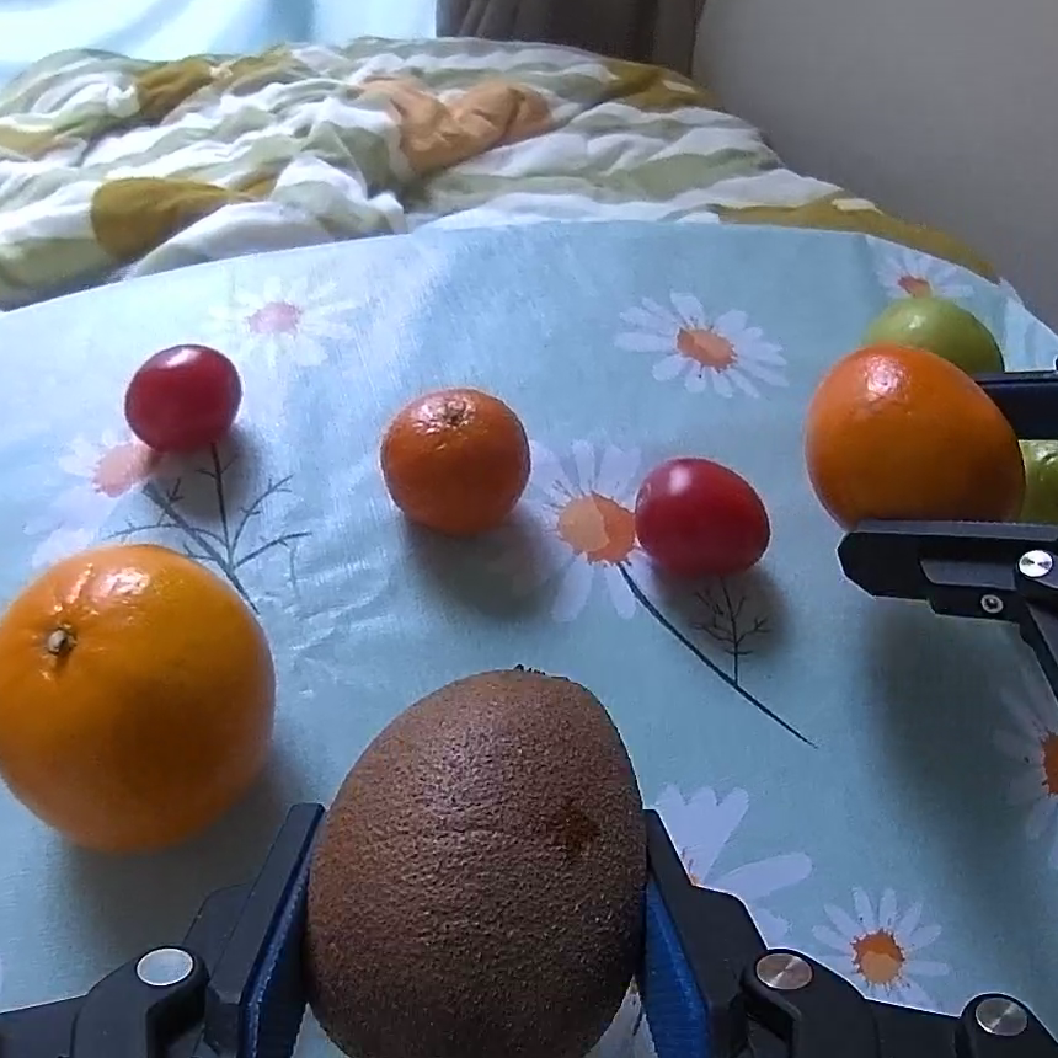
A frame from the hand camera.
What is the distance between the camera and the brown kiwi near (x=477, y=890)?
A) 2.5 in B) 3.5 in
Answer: B
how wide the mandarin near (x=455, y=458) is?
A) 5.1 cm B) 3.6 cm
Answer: B
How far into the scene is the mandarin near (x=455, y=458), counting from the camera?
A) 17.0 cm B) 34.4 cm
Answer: A
